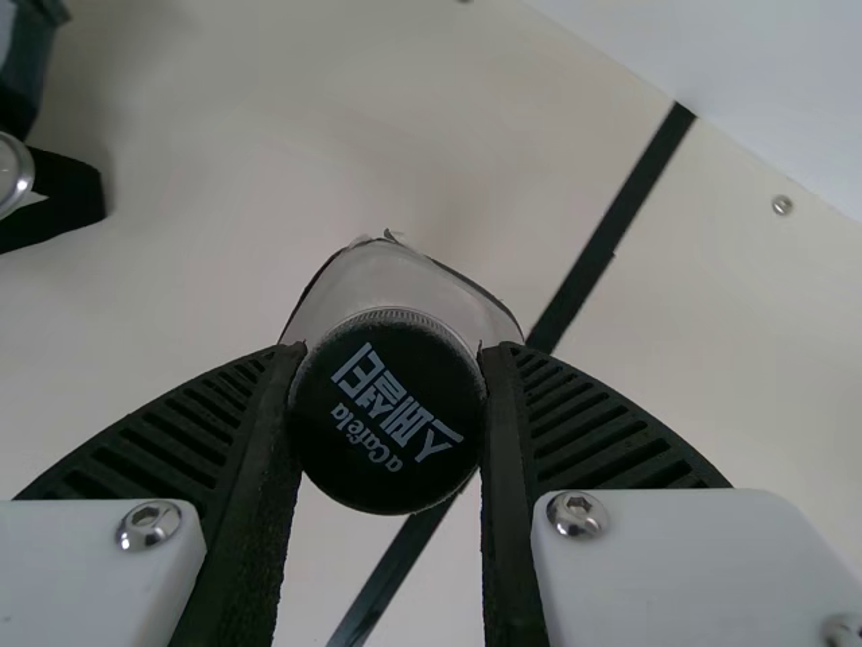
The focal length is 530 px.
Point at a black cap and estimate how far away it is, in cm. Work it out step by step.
Position in the image: (387, 396)
Edge pixels: (387, 309), (387, 512)
Apparent span = 512 - 309 = 203 px
True span ≈ 4.0 cm
Depth = focal length × true span / apparent span = 530 × 4.0 / 203 = 10.4 cm
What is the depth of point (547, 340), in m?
0.328
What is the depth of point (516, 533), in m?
0.068
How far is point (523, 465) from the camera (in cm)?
7.9
